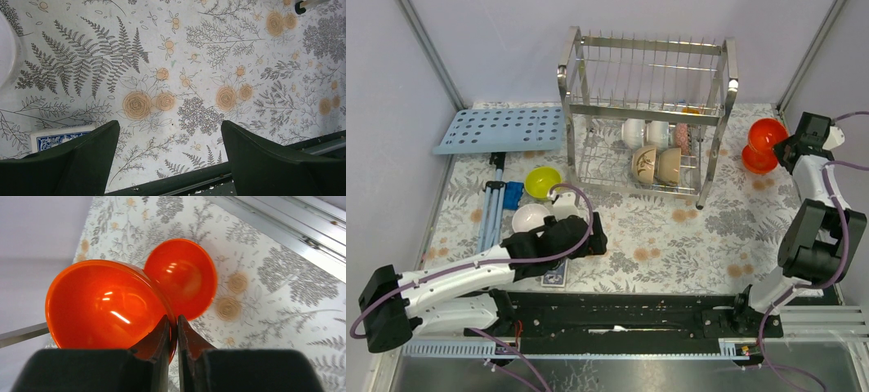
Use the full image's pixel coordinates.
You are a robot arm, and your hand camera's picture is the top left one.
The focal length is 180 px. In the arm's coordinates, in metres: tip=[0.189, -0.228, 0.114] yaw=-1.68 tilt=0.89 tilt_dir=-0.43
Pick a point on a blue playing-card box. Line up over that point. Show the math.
Blue playing-card box: pixel (57, 136)
Where the gripper would land: (145, 110)
Error right in the image ≈ -0.105 m
Error up in the image ≈ -0.026 m
Image right, in the arm's axes = (cos(yaw), sin(yaw)) = (cos(-1.68), sin(-1.68)) = (-0.109, -0.994)
Image up, in the arm's axes = (-sin(yaw), cos(yaw)) = (0.994, -0.109)
Move = error right · image right + error up · image up = -0.105 · (-0.109, -0.994) + (-0.026) · (0.994, -0.109) = (-0.014, 0.107) m
New position = tip + move = (0.189, -0.228) + (-0.014, 0.107) = (0.175, -0.121) m
Length of the move = √((-0.014)² + 0.107²) = 0.108 m
Lined up before the move (within 0.02 m)? 0.108 ≥ 0.02, so no
